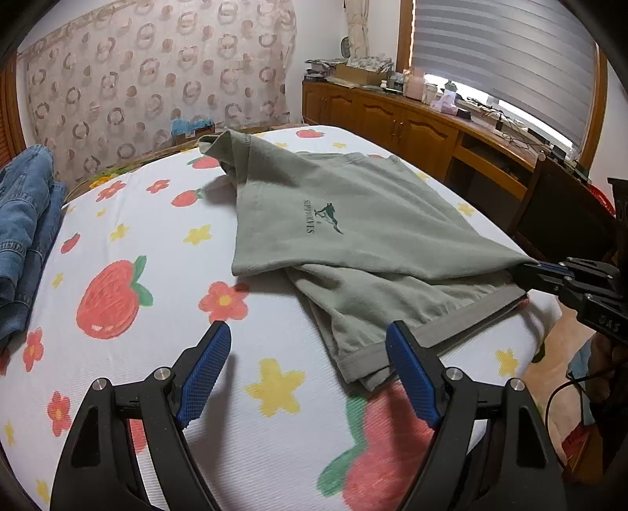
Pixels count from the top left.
Range to the spot at pixel (488,155)? In metres, please. 0.896
Range to the spot at pixel (264,394)? In metres, please. 0.118
Range to the spot at pixel (407,151)? In metres, please. 1.264
Range to the spot at pixel (328,368)? In metres, please. 0.130
Range to the spot at pixel (256,336)? In metres, please. 0.143
Range to the spot at pixel (434,130)? In metres, please. 1.043
Could you estimate how far the spot at pixel (334,319) is from the camera? In metres, please. 0.139
Checking: how far is the spot at pixel (334,319) from the spot at pixel (328,368)? In metres, please. 0.029
